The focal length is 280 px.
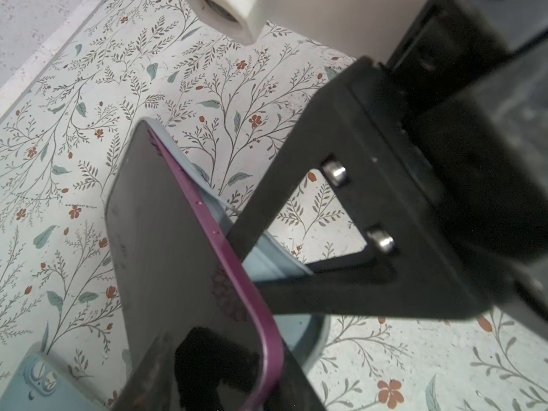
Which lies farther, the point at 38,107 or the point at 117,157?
the point at 38,107

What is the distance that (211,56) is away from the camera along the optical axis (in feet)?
1.245

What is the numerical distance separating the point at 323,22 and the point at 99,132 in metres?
0.359

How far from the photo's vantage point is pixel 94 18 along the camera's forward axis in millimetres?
434

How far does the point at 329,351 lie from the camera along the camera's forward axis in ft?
0.830

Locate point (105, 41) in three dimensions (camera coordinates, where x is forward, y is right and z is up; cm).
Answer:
(41.2, -27.9, 25.7)

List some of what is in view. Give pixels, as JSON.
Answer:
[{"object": "phone", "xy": [170, 249]}]

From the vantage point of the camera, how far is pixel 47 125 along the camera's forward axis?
0.357m

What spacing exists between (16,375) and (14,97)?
41.1cm

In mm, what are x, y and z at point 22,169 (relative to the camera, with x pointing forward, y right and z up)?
(331, -348, 46)

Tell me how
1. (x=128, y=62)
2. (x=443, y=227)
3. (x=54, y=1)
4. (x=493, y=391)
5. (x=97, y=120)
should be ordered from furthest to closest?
(x=54, y=1) → (x=128, y=62) → (x=97, y=120) → (x=493, y=391) → (x=443, y=227)

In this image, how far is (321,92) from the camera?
0.264 ft

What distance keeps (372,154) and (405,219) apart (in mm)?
17

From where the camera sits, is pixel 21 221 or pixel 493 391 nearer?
pixel 493 391

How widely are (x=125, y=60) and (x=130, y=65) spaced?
0.71 inches

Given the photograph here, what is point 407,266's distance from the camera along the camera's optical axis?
0.082 m

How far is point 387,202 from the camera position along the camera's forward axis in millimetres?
80

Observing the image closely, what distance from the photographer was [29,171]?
0.330 metres
